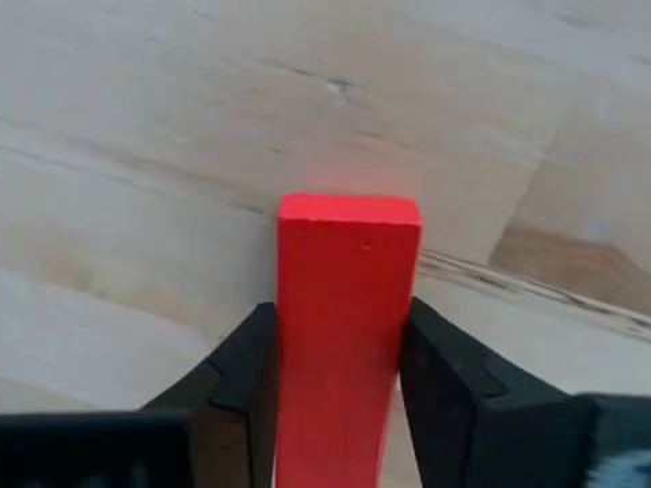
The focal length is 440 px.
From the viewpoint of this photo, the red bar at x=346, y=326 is 3.7 inches away.
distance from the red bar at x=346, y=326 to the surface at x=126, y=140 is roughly 2.4 inches
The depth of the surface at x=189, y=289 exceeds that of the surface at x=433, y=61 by 0.9 inches.
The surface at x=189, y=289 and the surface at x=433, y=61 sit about 2.8 inches from each other.
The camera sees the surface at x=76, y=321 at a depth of 4.2 inches.
